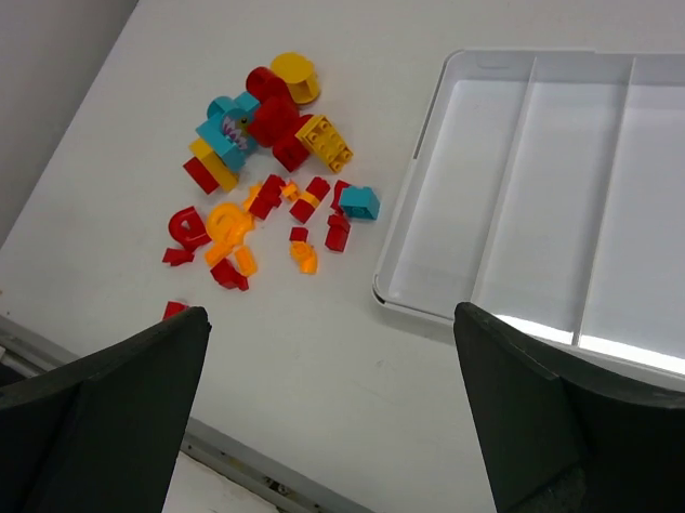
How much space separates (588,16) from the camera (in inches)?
16.86

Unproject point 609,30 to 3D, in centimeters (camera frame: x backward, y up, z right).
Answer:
(-41.4, 22.2, 26.3)

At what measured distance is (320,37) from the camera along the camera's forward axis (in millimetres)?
558

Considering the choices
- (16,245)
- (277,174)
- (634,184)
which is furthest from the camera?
(16,245)

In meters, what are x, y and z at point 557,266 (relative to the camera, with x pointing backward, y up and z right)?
(-0.355, -0.009, 0.180)

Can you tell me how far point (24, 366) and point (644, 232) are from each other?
70.8 centimetres

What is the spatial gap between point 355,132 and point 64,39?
64.4 centimetres

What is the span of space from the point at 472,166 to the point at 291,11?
0.372 meters

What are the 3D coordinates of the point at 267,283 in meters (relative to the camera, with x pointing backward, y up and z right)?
(-0.460, -0.029, -0.080)

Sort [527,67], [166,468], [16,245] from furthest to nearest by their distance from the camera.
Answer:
[16,245]
[527,67]
[166,468]

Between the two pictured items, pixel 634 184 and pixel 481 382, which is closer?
pixel 481 382

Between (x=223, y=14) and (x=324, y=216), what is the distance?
411mm

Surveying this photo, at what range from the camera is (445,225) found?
0.401 m

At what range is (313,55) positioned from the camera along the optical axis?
55.2 cm

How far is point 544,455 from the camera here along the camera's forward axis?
0.268 ft

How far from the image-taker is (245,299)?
46.3 centimetres

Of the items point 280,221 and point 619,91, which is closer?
point 619,91

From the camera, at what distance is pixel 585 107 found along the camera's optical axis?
1.293 feet

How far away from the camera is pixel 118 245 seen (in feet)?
1.855

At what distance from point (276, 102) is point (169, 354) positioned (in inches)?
15.49

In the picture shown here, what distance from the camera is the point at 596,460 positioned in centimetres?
6.5

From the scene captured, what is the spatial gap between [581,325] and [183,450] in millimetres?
388

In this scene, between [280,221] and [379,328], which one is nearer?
[379,328]
